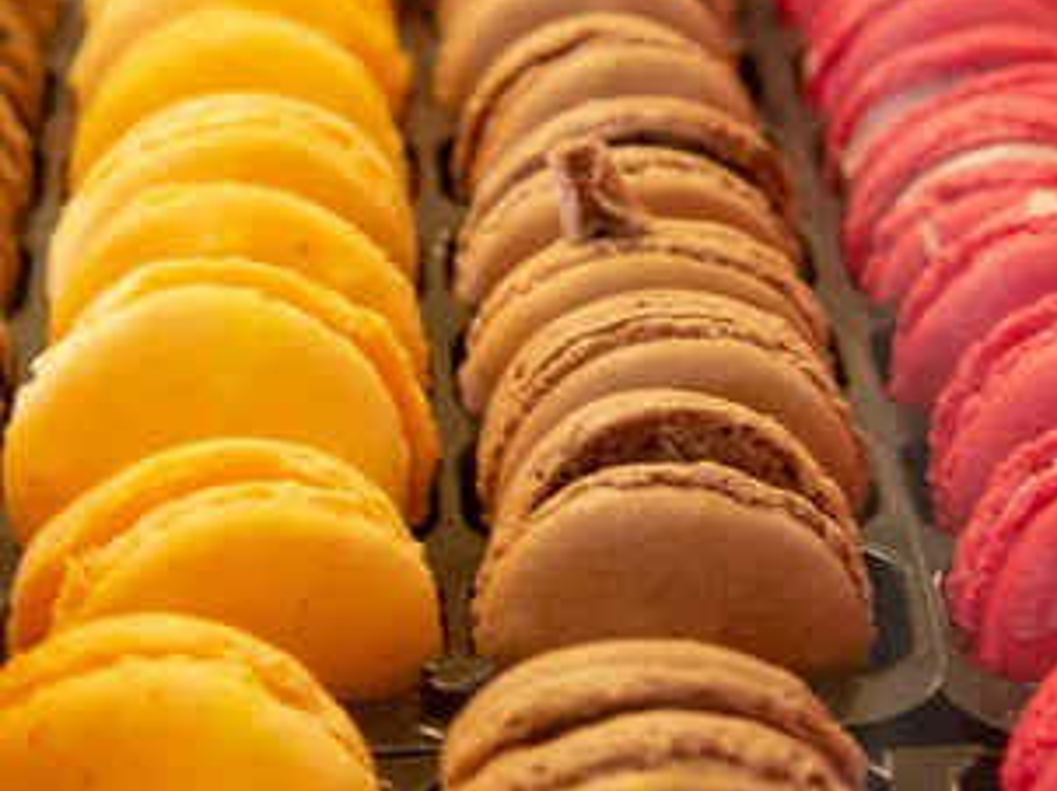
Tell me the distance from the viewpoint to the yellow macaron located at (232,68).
~52.5 centimetres
